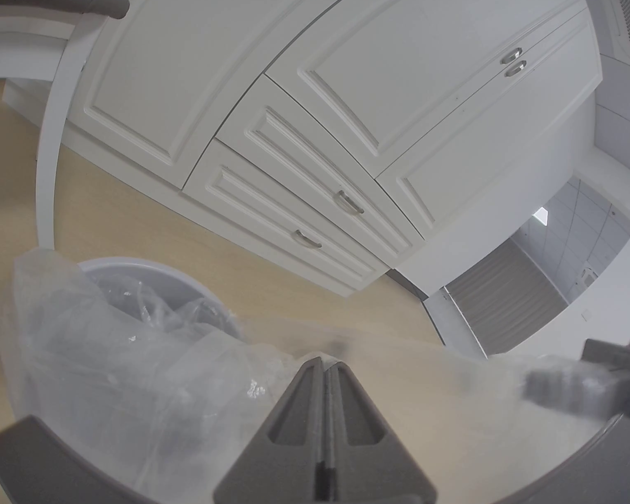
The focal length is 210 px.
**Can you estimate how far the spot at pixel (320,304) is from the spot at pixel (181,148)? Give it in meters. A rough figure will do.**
About 0.69 meters.

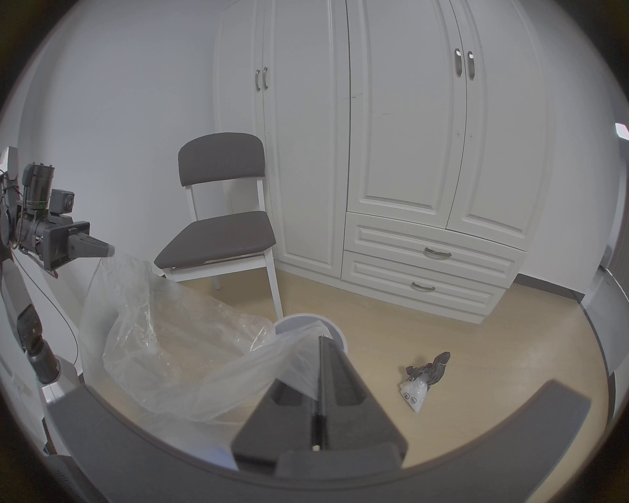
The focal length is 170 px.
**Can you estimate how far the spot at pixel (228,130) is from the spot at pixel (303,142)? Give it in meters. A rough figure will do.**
About 0.49 meters.

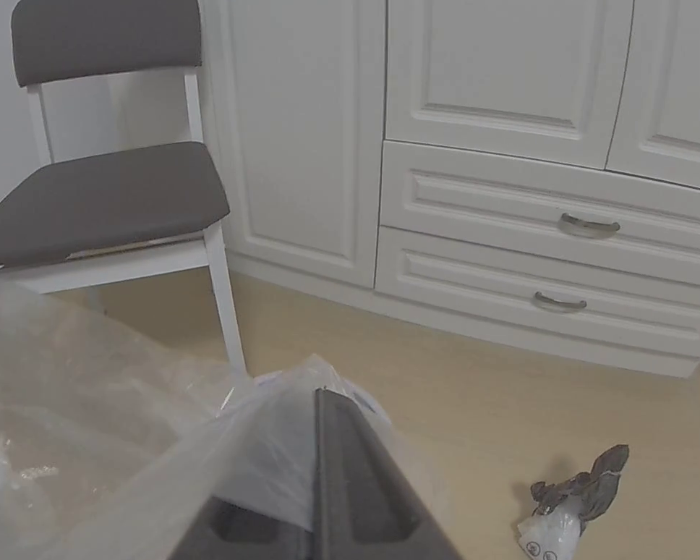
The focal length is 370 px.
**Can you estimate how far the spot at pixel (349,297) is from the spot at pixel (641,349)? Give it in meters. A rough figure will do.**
About 0.69 meters.

